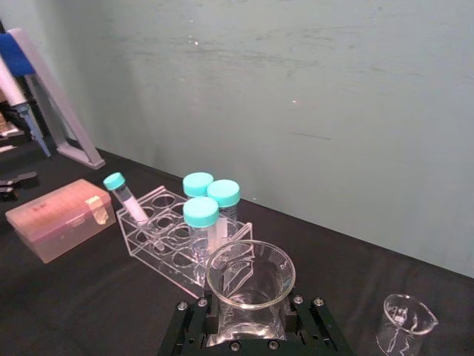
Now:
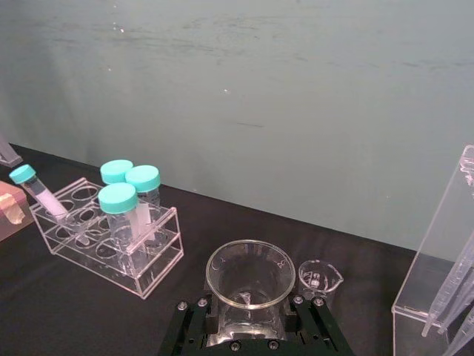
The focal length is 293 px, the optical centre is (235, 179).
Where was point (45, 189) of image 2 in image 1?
[131, 196]
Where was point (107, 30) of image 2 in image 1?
[182, 43]
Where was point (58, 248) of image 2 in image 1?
[136, 250]
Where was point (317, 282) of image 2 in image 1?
[402, 319]
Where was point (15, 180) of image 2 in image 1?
[108, 187]
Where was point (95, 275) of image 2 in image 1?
[169, 281]
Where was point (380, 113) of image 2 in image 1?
[471, 129]
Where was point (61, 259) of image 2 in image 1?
[138, 261]
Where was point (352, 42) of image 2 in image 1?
[442, 52]
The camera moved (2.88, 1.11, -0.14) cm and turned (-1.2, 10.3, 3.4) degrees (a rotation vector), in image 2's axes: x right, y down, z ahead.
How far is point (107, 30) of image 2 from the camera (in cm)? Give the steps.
Match in image 1: (182, 43)
Lens distortion: small
With the camera's turn undone = (182, 43) rotated by (1.2, -10.3, -3.4) degrees = (115, 33)
Parallax in x = 115 − 107 = 8 px, too small to triangulate
Depth by eye ≈ 81.7 cm
